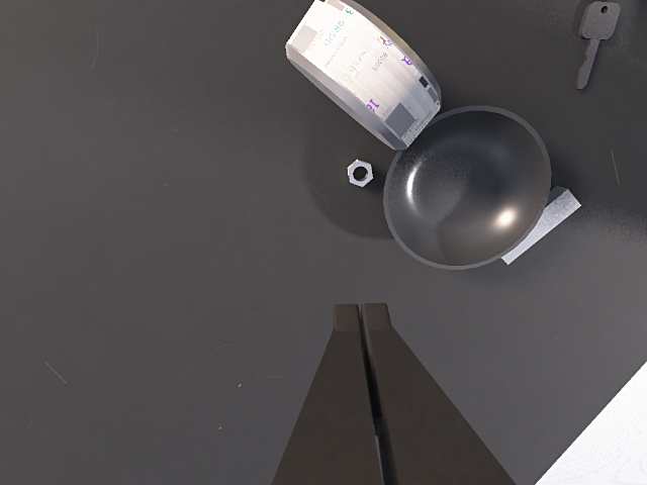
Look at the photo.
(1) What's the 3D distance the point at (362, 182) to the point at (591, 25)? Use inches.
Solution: 6.7 inches
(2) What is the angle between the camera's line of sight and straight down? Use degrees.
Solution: 20 deg
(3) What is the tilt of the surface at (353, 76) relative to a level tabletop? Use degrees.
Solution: 9 deg
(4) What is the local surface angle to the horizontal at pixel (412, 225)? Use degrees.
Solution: 42 deg
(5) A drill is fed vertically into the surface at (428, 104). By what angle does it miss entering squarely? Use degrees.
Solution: 48 deg
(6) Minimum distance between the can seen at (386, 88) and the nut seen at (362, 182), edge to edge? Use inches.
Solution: 0.8 inches
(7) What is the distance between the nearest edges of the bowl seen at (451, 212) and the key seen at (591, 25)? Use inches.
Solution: 2.0 inches
